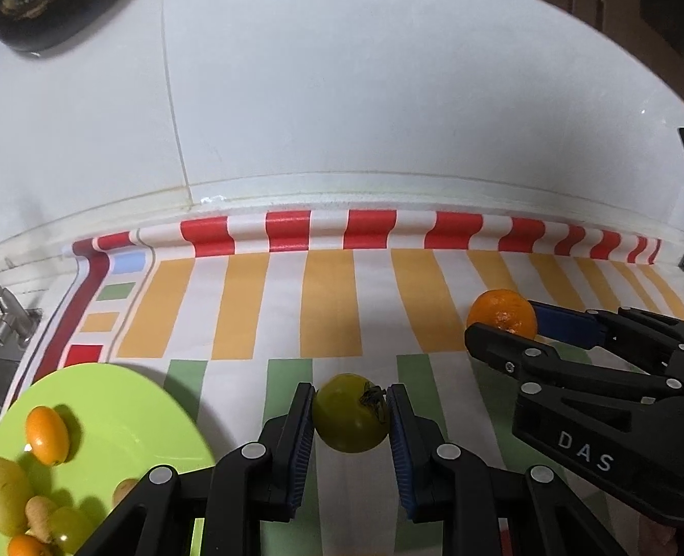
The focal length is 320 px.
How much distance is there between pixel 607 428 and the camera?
55 mm

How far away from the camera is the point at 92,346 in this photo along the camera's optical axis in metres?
0.185

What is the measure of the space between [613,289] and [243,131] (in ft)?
1.260

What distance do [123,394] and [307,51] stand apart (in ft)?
0.822

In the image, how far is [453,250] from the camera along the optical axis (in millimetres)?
272

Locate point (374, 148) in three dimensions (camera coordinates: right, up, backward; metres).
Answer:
(0.025, 0.103, -0.235)

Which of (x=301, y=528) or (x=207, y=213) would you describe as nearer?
(x=301, y=528)

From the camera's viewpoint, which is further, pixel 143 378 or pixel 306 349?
pixel 306 349

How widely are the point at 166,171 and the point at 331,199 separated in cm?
14.7

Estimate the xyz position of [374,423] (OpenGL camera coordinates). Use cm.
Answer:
(1.0, -4.6, -9.1)

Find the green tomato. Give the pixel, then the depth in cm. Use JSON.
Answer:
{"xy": [350, 418], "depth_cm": 9.1}

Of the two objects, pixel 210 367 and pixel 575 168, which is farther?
pixel 575 168

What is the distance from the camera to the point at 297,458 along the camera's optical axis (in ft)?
0.235

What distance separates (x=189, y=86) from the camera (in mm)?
186

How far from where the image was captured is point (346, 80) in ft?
0.648

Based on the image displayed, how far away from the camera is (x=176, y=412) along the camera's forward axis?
0.433ft

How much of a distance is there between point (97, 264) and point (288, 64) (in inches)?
10.36

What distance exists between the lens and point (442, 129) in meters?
0.224

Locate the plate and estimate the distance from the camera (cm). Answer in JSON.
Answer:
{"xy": [114, 426], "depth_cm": 13.0}
